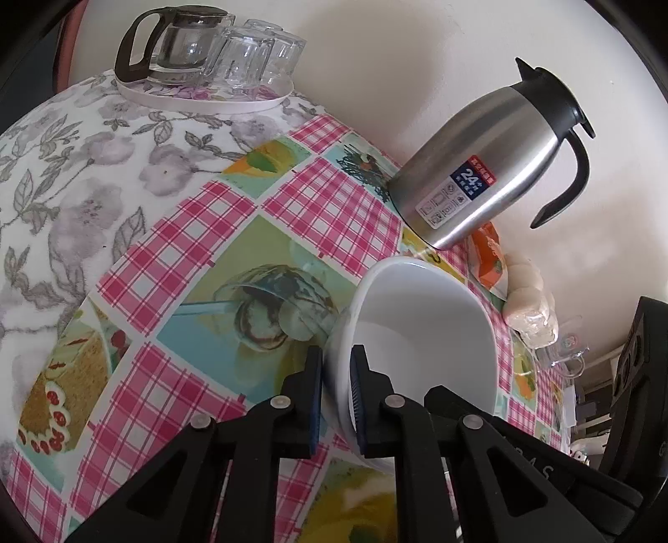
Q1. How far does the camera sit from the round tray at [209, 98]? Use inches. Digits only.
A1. 8

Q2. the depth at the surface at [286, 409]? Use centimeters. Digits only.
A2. 7

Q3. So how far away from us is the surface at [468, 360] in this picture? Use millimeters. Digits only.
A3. 146

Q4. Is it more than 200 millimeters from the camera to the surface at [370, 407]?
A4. no

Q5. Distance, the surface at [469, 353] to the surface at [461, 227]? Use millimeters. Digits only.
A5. 179

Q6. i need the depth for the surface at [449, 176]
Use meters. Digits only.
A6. 0.23

